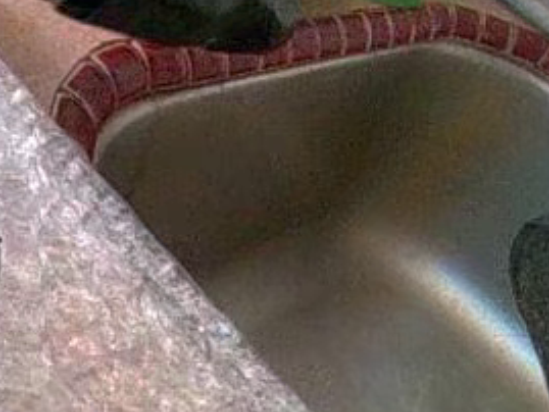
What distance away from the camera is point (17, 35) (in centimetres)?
24.0

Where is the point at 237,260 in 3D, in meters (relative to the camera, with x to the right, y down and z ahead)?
(-0.019, 0.026, 0.401)

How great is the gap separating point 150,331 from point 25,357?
25mm

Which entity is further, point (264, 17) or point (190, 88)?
point (190, 88)

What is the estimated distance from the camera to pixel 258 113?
32.9cm

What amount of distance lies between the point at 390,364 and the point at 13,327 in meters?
0.322

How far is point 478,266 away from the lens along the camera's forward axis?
1.550ft

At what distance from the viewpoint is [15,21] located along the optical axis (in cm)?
24.6

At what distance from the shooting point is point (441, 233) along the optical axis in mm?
473

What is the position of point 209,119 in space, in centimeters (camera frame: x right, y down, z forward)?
(-2.5, -3.2, 30.3)

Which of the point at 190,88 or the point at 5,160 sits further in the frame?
the point at 190,88

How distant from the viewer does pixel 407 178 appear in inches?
18.04

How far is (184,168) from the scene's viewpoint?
311mm

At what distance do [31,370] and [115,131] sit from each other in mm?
132

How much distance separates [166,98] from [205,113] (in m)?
0.025

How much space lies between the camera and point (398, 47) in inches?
15.42

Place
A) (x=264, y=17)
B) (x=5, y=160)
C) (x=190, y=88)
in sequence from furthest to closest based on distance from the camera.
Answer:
(x=190, y=88) > (x=264, y=17) > (x=5, y=160)

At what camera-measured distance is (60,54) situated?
0.799 feet

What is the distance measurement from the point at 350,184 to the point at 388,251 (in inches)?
2.12

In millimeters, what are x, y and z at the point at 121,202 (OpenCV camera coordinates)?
(-34, -1, 176)

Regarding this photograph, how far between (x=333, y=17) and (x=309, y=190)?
9.8cm

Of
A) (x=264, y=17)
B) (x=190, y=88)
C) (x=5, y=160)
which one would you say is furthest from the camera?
(x=190, y=88)
